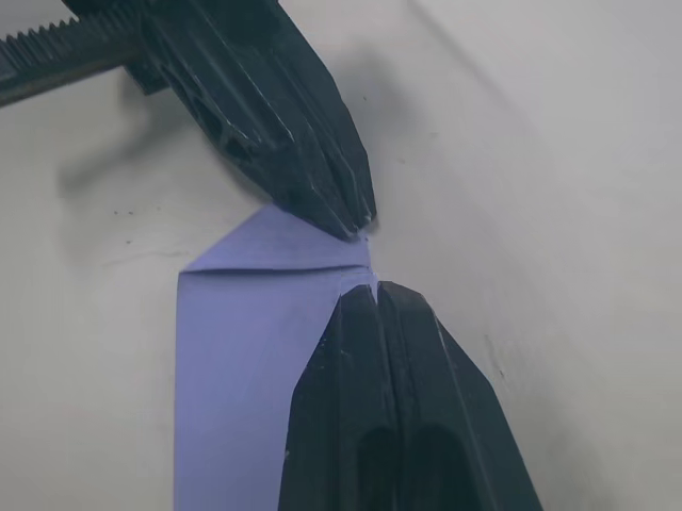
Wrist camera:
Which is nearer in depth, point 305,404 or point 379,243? point 305,404
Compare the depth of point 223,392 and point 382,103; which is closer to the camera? point 223,392
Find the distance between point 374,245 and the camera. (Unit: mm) 112
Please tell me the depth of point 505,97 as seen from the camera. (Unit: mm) 138
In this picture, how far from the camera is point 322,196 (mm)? 102
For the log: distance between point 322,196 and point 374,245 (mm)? 20
